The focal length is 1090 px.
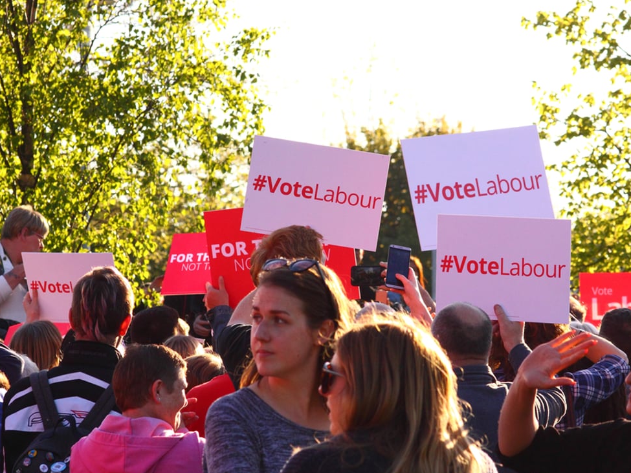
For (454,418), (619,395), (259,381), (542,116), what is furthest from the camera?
(542,116)

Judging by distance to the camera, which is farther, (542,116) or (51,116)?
(542,116)

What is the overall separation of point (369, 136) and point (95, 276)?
37.6m

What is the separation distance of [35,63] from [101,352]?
11.0 meters

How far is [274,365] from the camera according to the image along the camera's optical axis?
3.49 m

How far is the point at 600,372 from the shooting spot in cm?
507

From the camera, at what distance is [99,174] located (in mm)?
15509

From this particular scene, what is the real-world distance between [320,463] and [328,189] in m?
4.55

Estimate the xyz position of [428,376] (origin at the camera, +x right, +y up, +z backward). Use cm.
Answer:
(30, -37, -290)

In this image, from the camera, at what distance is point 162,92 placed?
1582cm

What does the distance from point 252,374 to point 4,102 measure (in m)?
12.2

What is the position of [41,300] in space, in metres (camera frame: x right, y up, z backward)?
(-1.99, -0.47, -7.99)

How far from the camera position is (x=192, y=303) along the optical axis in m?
11.1

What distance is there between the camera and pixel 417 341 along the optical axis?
293 cm

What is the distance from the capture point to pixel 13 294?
28.2 ft

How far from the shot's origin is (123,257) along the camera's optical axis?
51.5 feet

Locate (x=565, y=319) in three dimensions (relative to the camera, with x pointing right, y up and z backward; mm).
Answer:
(1410, -470, -6118)

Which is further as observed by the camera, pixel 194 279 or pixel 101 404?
pixel 194 279

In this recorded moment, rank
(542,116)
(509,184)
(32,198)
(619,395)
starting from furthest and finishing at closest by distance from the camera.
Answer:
(542,116), (32,198), (509,184), (619,395)

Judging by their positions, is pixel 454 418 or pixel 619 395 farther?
pixel 619 395

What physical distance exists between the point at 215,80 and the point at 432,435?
45.4 feet

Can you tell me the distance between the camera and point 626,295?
1153cm

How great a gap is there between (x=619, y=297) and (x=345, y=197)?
216 inches
